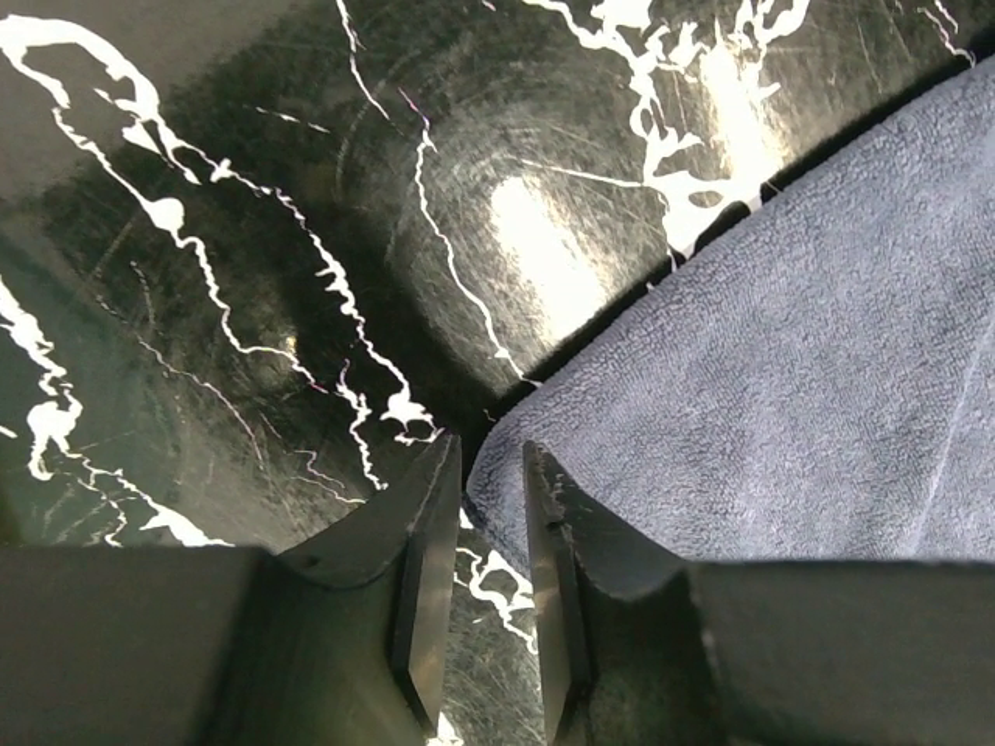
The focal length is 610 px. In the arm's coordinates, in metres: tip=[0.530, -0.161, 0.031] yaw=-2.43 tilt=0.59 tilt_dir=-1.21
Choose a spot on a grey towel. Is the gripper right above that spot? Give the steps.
Grey towel: at (789, 403)
Spot straight below the gripper: (480, 435)
Error right in the image ≈ 0.091 m
Error up in the image ≈ 0.003 m
Image right, in the arm's axes = (cos(yaw), sin(yaw)) = (cos(-2.43), sin(-2.43)) = (-0.757, -0.653)
Image up, in the arm's axes = (-sin(yaw), cos(yaw)) = (0.653, -0.757)
Move = error right × image right + error up × image up = 0.091 × (-0.757, -0.653) + 0.003 × (0.653, -0.757) = (-0.067, -0.062) m
Goal = tip + move = (0.530, -0.161) + (-0.067, -0.062) = (0.463, -0.223) m
Distance to move = √((-0.067)² + (-0.062)²) = 0.091 m
Lined up (within 0.02 m)? 0.091 ≥ 0.02, so no
